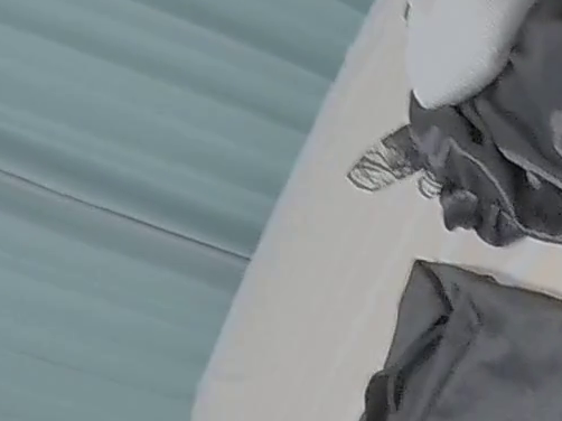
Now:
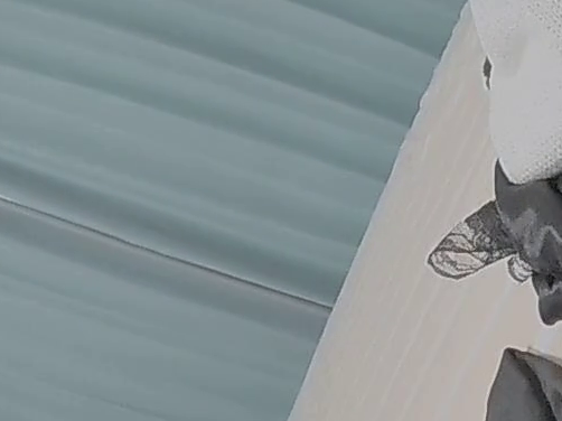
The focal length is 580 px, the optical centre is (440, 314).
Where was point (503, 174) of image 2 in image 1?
[415, 100]
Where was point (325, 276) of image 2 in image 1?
[238, 224]
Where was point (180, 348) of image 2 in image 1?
[95, 298]
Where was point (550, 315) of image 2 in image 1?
[452, 221]
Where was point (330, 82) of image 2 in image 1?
[255, 32]
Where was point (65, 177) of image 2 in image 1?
out of view
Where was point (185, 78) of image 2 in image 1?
[109, 22]
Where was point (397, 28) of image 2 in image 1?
out of view
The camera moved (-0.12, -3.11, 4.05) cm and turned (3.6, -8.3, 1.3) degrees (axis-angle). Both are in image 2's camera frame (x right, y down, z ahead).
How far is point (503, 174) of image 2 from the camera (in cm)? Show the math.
In image 1: (415, 100)
Lens distortion: too large to triangulate
Estimated depth ≈ 26.8 cm
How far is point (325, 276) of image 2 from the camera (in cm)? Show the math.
In image 1: (238, 224)
Lens distortion: too large to triangulate
Estimated depth ≈ 172.6 cm
